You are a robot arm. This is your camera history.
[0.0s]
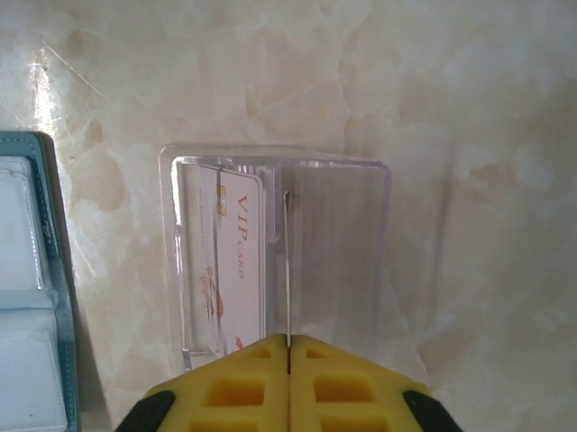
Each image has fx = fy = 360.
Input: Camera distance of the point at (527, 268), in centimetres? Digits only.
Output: 18.0
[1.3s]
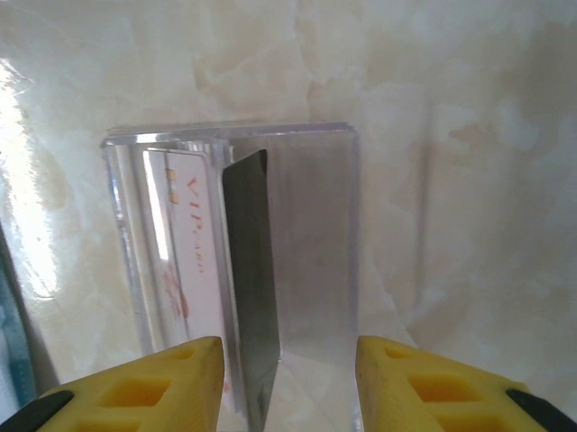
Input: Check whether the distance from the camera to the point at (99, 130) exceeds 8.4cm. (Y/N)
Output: Y.
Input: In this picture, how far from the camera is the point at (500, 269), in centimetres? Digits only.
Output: 17.3
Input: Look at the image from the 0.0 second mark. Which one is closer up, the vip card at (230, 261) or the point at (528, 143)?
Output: vip card at (230, 261)
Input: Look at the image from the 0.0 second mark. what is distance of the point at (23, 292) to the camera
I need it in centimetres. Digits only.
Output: 16.0
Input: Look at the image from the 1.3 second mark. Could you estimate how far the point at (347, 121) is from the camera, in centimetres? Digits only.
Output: 14.6
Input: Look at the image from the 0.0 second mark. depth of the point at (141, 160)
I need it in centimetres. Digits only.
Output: 15.8
